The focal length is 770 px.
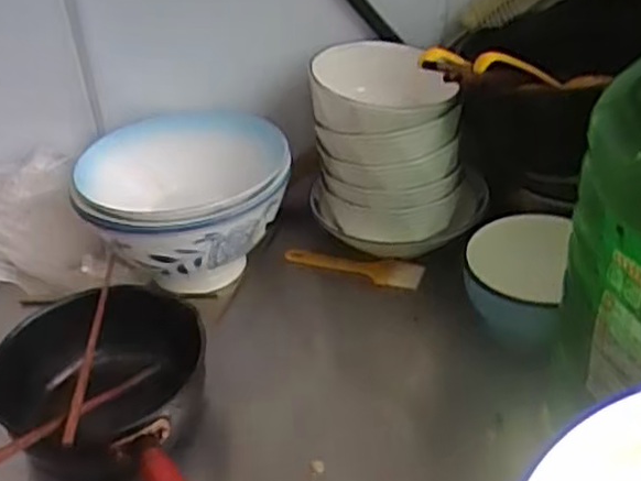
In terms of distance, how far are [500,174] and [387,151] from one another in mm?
136

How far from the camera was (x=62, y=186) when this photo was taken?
85.5 centimetres

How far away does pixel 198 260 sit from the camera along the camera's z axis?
76.8cm

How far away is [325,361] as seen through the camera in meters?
0.763

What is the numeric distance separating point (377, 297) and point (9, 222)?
1.399 feet

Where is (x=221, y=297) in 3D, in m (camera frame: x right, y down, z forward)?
(-0.108, 0.063, 0.840)

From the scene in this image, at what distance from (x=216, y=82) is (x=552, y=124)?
0.551 meters

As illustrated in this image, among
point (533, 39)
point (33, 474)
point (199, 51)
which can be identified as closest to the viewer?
point (33, 474)

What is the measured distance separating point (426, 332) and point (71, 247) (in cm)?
41.1

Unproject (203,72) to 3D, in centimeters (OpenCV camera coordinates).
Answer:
(-16.7, -23.9, 110.2)

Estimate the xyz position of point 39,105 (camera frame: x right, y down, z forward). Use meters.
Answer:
(-0.333, -0.160, 0.905)

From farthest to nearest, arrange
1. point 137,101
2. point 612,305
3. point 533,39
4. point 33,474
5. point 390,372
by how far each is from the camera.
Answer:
1. point 137,101
2. point 533,39
3. point 390,372
4. point 33,474
5. point 612,305

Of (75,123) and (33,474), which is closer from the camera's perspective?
(33,474)

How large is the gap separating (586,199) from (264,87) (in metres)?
0.734

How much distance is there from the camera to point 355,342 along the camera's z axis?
778 mm

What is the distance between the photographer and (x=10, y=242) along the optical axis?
834mm

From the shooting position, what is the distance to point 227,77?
1.151 meters

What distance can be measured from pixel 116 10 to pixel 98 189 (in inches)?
9.99

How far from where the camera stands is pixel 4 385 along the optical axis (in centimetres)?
71.2

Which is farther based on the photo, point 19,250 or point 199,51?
point 199,51

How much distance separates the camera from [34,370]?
71.7 centimetres

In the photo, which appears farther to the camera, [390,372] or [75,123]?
[75,123]

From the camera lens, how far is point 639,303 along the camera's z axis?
474mm
